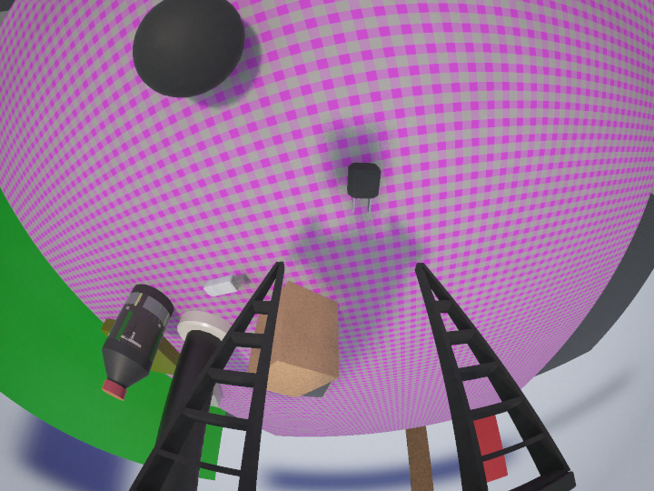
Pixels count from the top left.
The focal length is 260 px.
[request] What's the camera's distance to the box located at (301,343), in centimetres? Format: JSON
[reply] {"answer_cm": 22.9}
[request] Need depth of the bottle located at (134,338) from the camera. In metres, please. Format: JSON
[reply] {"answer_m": 0.235}
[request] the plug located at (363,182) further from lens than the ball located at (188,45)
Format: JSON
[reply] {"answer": true}
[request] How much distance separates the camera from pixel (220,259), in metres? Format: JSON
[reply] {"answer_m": 0.257}
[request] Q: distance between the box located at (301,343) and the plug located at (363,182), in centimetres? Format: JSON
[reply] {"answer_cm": 15.0}
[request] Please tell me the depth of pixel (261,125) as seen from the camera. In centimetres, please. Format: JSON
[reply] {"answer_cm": 17.2}
